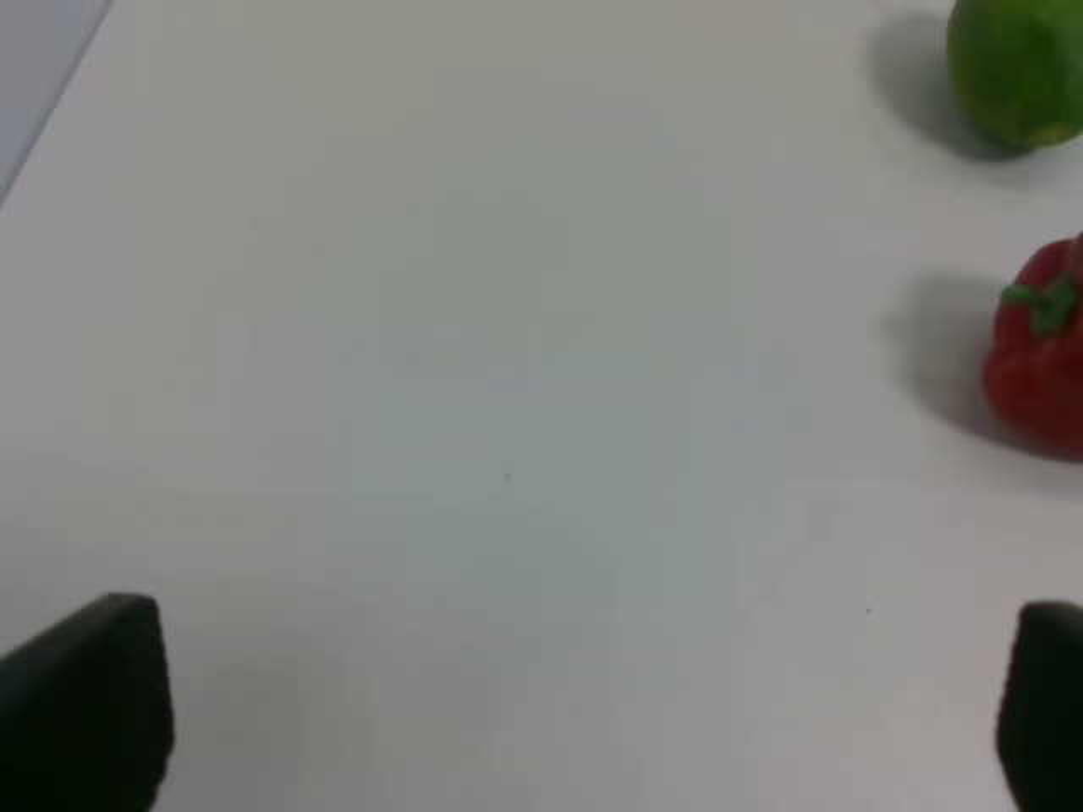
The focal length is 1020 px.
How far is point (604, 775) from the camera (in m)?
0.34
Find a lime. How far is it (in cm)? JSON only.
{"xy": [1016, 71], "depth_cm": 42.6}
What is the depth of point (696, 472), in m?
0.39
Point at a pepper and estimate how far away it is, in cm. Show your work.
Location: (1041, 347)
Edges: (1032, 256), (1032, 442)
Size in pixels = 442 - 256 = 186 px
Actual size ~ 7.1 cm
Distance from the camera = focal length * actual size / size in pixels = 1020 * 7.1 / 186 = 38.9 cm
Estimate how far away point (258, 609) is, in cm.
36.0
